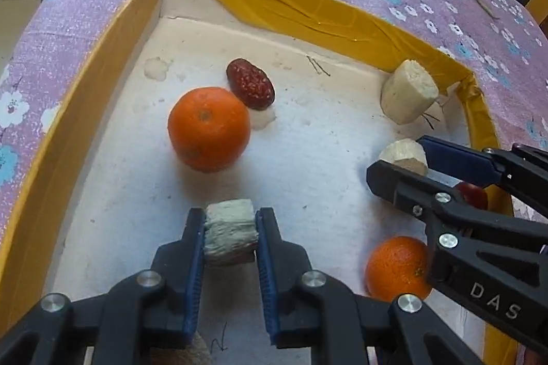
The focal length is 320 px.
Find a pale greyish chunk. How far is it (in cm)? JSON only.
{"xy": [229, 237], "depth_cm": 10.5}
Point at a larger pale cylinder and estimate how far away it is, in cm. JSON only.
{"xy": [410, 92], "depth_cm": 16.4}
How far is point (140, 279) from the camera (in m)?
0.08
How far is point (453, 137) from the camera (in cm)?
19.1
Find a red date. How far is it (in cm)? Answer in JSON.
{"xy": [250, 84], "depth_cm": 15.8}
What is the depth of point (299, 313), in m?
0.07
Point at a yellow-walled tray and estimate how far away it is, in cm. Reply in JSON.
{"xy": [110, 69], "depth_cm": 13.1}
